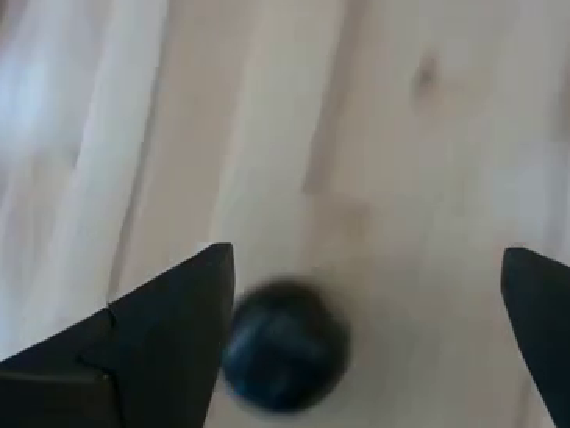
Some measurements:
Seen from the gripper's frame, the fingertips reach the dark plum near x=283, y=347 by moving 3 centimetres to the left, 8 centimetres down and 7 centimetres forward.
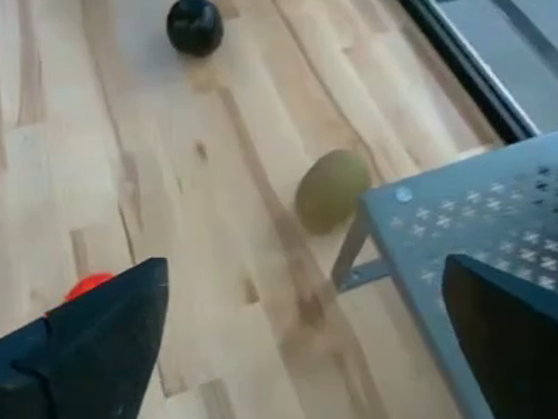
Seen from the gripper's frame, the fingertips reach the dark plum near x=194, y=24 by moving 9 centimetres to the left, 6 centimetres up and 39 centimetres forward.
